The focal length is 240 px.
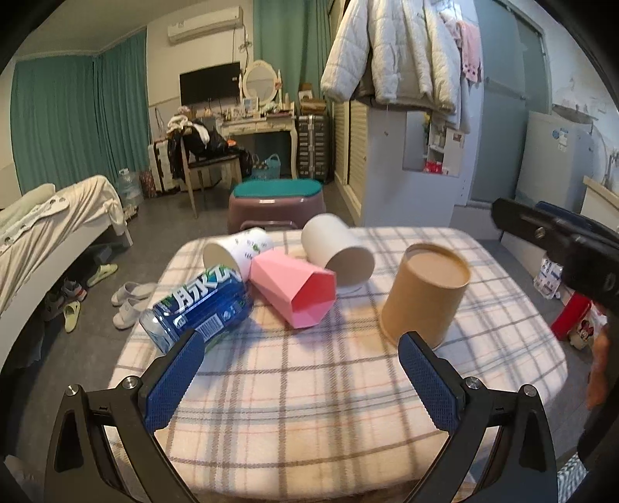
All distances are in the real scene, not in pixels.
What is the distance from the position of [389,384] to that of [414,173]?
1248 millimetres

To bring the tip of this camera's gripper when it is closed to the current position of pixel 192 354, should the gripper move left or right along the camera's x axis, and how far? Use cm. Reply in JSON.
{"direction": "left", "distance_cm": 4.8}

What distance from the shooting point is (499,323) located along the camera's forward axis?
9.04 inches

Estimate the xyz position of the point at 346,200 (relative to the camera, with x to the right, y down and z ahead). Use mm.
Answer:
(371, -520, 1839)

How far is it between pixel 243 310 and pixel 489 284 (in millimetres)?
363

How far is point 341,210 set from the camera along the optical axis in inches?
70.78

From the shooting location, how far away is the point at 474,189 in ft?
3.977

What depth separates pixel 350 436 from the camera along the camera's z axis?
15.6 centimetres

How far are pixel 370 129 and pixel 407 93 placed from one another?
28.3 centimetres

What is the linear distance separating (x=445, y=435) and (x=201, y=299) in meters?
0.257

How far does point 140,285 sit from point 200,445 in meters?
1.175

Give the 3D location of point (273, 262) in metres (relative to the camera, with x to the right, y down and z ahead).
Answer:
(-0.031, -0.002, 0.268)

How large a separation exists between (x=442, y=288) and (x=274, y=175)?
191.2 cm

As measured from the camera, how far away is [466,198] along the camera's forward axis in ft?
4.068

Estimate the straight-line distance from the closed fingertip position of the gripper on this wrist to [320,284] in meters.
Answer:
0.119

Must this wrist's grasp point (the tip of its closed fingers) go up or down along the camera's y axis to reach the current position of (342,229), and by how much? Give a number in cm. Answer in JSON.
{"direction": "up", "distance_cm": 8.0}

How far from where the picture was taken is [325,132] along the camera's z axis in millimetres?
2037

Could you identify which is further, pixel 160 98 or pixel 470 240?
pixel 160 98

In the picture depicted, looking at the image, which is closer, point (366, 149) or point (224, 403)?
point (224, 403)

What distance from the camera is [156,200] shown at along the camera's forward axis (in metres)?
2.285

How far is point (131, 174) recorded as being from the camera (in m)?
2.078

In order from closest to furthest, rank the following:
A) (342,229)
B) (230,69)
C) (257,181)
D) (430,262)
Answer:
(430,262) < (342,229) < (257,181) < (230,69)

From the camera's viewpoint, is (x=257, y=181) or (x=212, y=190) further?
(x=212, y=190)

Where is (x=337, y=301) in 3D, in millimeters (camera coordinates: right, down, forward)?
(46, 45, 288)

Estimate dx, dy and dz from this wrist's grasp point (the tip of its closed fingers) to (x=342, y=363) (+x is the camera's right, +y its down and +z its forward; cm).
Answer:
(4.1, 6.2, 8.7)

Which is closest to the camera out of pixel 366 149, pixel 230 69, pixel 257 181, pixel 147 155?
pixel 257 181

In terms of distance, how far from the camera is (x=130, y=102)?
1986 millimetres
